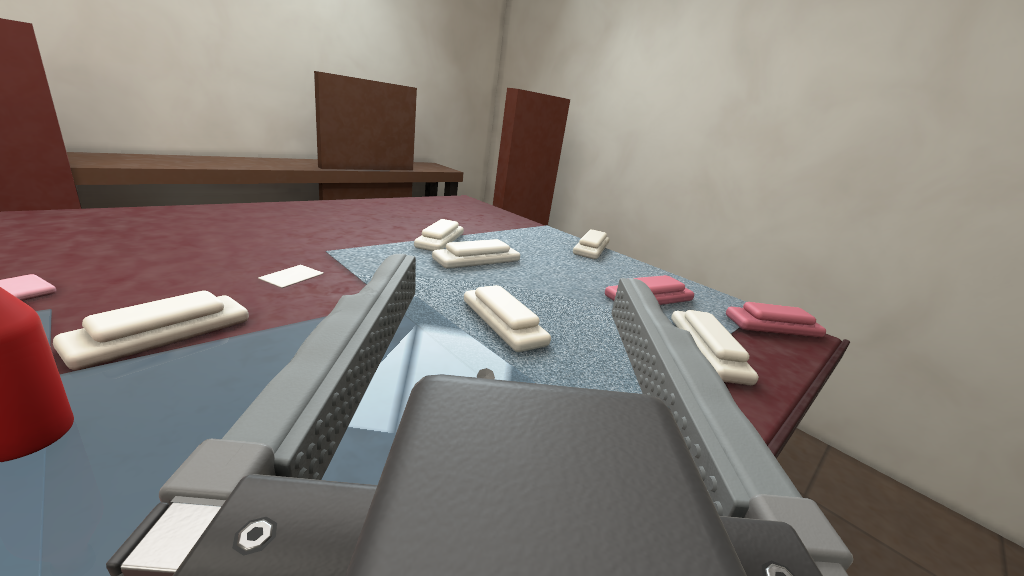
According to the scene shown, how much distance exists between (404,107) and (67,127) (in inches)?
54.08

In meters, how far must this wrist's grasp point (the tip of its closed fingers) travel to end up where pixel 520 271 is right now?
1.085

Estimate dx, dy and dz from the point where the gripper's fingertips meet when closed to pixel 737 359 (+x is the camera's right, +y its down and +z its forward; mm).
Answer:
(462, 148, 689)

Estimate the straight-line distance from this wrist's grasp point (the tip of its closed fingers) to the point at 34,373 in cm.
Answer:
61.1

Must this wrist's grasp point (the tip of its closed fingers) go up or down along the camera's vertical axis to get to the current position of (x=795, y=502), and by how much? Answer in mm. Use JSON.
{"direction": "down", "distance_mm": 40}

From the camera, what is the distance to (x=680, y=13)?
2022 millimetres

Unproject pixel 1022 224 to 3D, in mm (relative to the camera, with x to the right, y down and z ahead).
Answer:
(1691, -210, 1381)

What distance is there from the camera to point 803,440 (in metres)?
1.897

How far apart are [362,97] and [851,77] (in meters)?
2.126

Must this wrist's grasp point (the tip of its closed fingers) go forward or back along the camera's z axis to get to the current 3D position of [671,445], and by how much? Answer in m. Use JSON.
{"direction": "back", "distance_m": 0.125}

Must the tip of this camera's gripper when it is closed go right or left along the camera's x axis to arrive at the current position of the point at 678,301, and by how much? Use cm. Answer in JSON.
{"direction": "right", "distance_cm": 47.2}

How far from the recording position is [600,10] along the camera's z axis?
2315 mm

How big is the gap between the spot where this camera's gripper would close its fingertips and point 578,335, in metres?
0.786

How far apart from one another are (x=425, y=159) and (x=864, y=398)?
105.68 inches

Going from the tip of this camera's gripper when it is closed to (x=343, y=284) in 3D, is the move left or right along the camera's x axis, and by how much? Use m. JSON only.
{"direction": "left", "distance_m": 0.412}

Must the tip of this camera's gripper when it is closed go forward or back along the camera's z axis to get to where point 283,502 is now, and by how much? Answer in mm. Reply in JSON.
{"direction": "back", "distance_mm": 113}

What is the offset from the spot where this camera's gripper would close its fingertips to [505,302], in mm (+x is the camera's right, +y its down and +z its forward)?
(-16, 33, 739)

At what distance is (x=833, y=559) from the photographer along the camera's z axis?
0.068 meters

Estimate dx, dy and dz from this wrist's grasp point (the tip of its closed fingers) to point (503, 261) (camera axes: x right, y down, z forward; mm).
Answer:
(-28, -81, 1119)

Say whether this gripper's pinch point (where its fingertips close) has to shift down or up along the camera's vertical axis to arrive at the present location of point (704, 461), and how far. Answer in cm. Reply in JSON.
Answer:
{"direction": "down", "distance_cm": 3.8}
